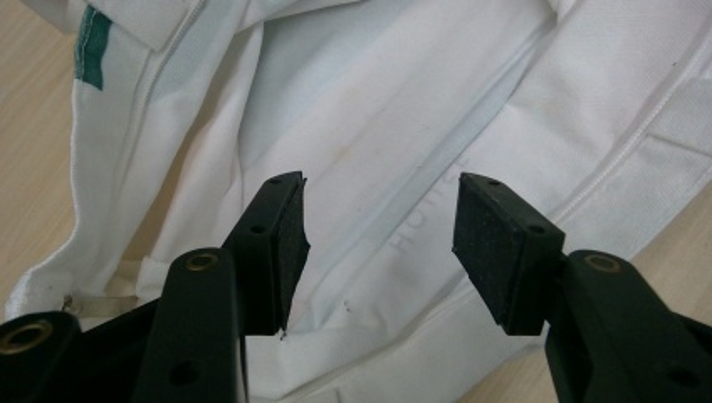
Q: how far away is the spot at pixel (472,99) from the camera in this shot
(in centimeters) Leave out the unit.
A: 18.2
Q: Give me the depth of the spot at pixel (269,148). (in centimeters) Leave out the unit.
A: 20.6
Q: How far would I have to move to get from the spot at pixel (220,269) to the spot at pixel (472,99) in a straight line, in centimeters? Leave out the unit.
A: 15.3
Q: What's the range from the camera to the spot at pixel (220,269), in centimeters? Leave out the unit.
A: 7.3
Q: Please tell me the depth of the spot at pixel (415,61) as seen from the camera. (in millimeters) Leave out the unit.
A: 195
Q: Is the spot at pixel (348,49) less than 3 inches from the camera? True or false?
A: false
